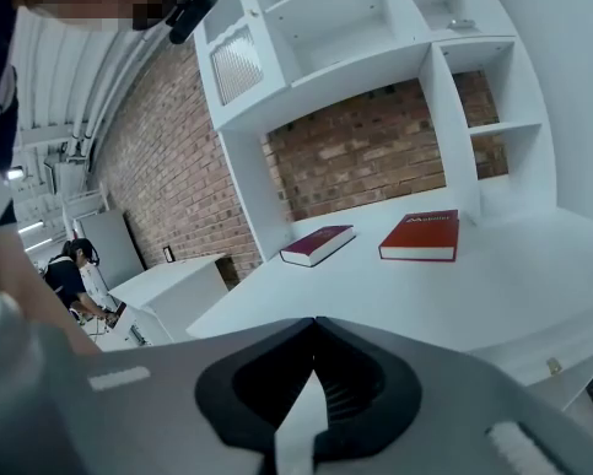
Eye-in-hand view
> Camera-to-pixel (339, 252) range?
54.4 cm
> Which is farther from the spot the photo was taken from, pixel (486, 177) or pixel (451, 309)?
pixel (486, 177)
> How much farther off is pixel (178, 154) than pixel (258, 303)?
65.9 cm
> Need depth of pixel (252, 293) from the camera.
48.6 cm
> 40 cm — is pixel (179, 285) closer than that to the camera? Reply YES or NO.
NO
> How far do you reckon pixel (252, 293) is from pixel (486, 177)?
93.8 cm
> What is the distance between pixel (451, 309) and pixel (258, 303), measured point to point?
38.6 cm
